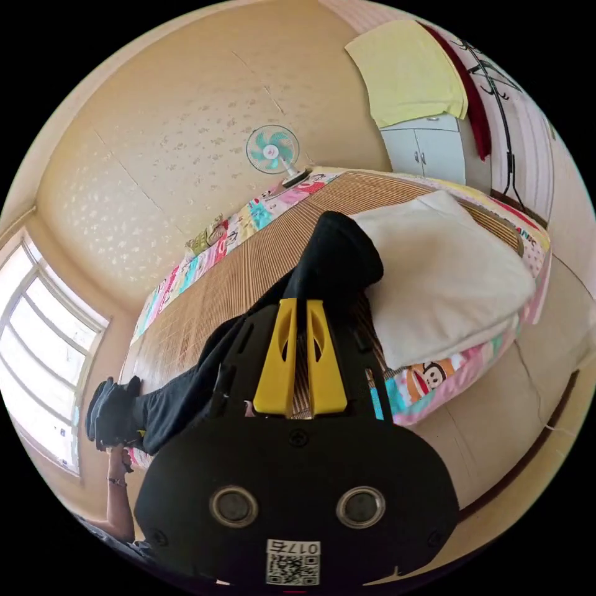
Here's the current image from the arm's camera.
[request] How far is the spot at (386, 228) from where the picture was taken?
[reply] 29.5 cm
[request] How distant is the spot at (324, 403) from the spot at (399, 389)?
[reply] 22.5 cm
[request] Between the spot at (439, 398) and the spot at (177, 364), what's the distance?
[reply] 82.5 cm
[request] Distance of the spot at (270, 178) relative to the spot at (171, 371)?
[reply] 167.0 cm
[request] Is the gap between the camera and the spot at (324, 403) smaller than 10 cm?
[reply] Yes
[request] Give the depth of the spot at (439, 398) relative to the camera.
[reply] 18.4 cm
